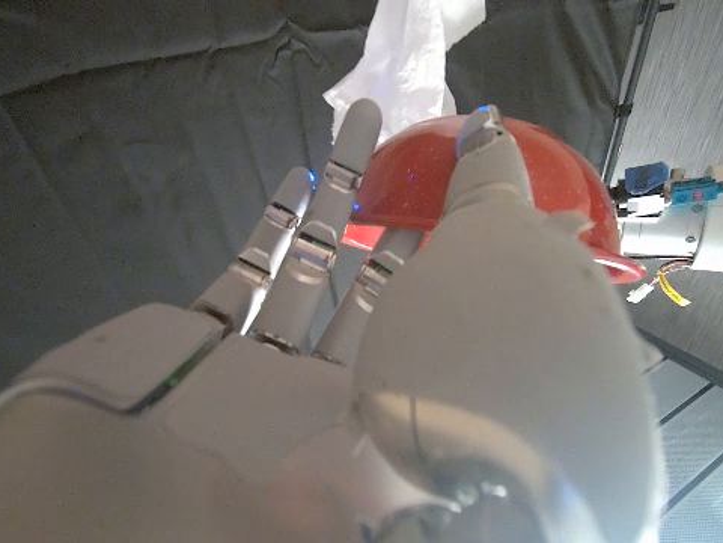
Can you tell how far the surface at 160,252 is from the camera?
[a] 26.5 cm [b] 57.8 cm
[b] 57.8 cm
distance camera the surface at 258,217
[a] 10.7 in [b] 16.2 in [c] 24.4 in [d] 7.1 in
[c] 24.4 in
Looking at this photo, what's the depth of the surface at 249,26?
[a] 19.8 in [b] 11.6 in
[a] 19.8 in
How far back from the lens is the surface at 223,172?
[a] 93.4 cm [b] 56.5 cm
[b] 56.5 cm
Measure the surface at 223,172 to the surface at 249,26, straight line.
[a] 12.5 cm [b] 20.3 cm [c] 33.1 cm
[b] 20.3 cm
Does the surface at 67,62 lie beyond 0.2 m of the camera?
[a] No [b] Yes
[b] Yes
